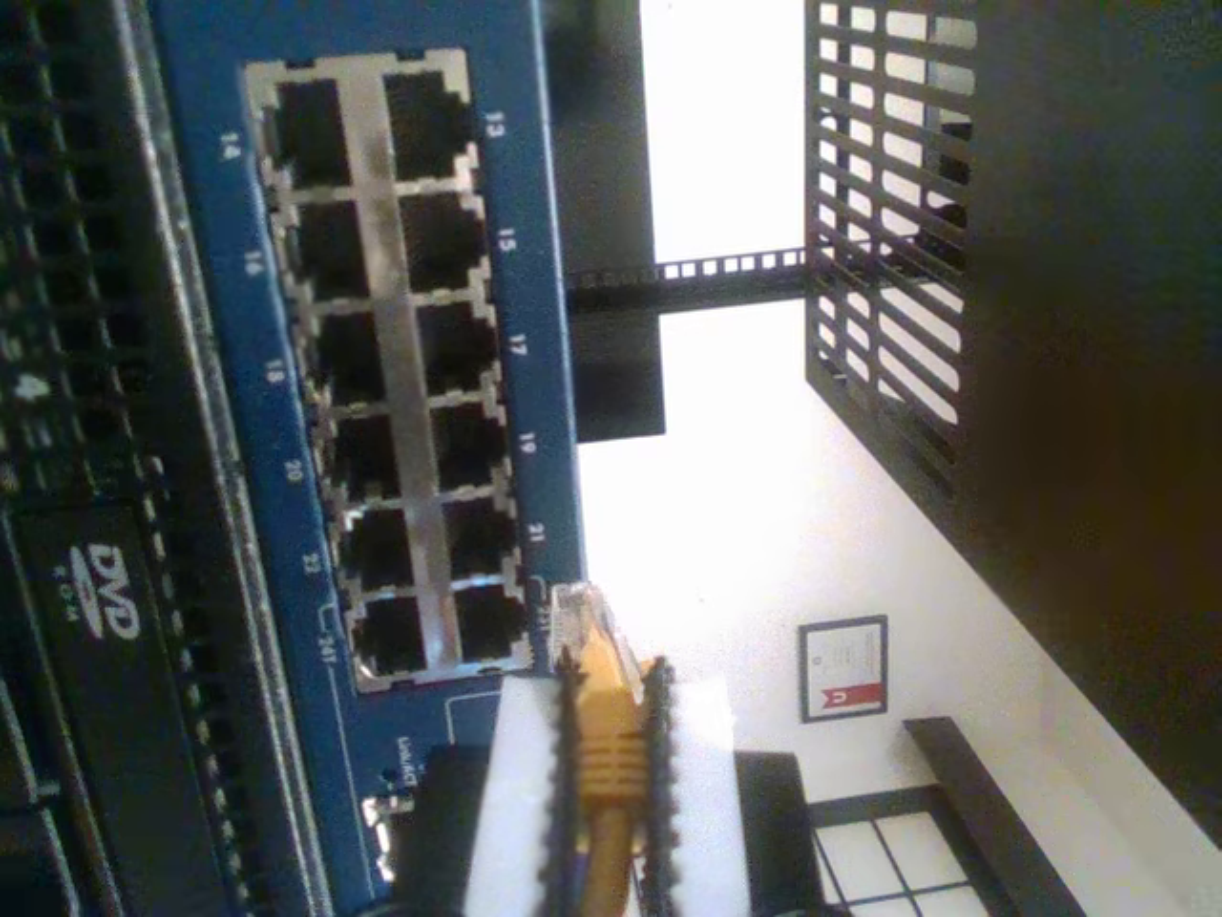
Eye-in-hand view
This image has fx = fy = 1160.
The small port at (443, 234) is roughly 10 millimeters across.
